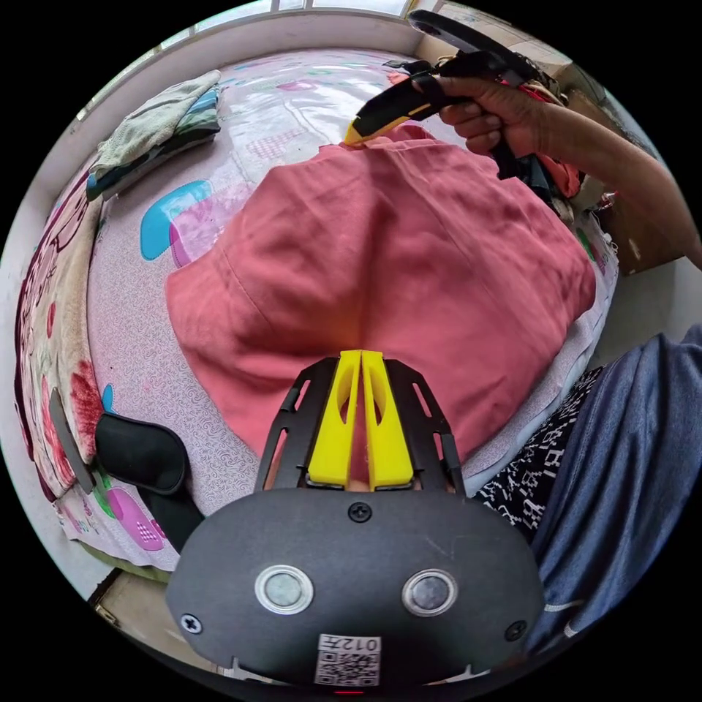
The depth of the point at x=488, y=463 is 9.0 in.
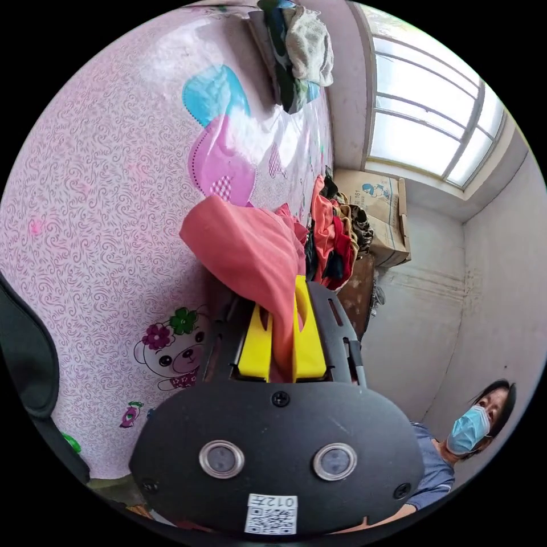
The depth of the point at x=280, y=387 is 2.0 in.
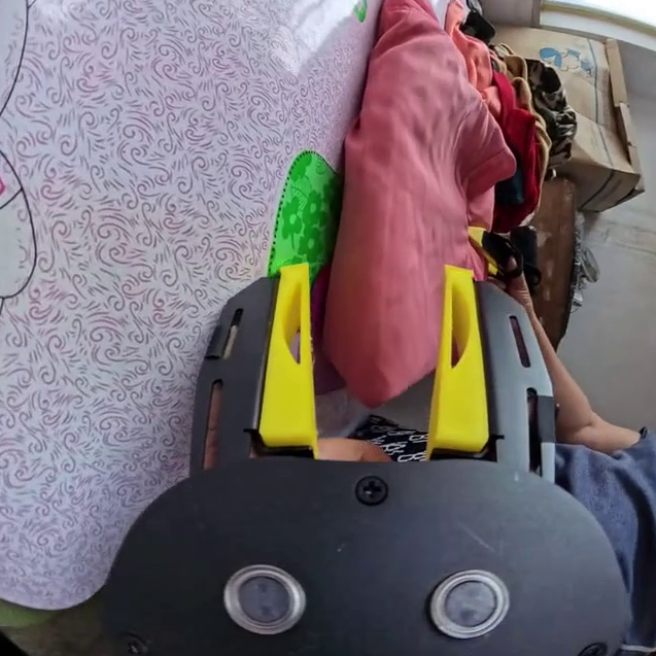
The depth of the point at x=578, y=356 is 58.4 in.
